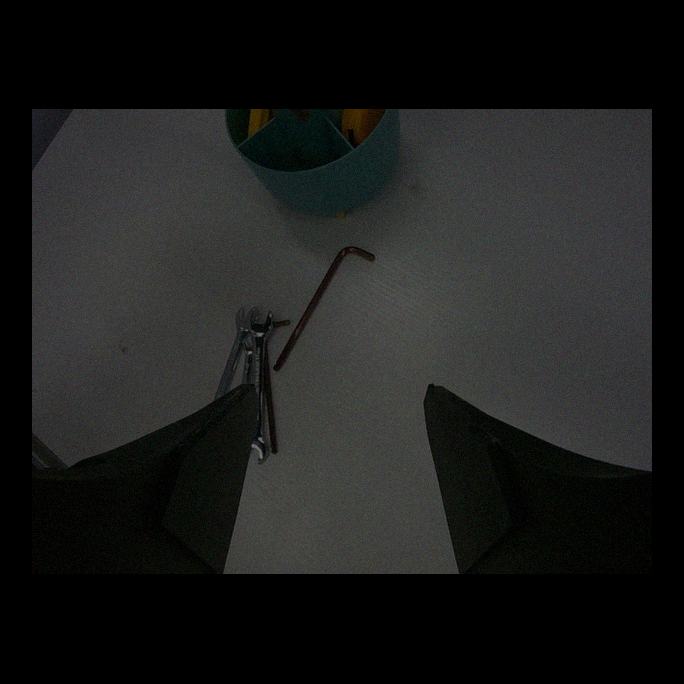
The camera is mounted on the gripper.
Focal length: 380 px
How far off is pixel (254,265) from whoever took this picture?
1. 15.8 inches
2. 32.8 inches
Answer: 1.
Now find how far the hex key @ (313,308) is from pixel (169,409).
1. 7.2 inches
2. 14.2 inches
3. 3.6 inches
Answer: 1.
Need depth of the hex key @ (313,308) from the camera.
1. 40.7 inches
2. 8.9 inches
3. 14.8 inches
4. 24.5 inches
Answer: 3.
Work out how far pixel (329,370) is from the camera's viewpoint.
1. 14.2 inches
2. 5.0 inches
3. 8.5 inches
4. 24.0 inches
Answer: 1.
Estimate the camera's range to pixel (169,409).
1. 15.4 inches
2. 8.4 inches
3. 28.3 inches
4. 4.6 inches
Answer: 1.
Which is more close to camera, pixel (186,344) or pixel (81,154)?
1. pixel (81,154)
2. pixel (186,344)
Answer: 2.
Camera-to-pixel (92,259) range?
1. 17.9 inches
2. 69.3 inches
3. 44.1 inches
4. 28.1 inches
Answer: 1.
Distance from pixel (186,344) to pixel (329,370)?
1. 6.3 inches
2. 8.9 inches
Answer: 1.
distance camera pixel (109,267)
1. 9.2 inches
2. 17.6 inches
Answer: 2.
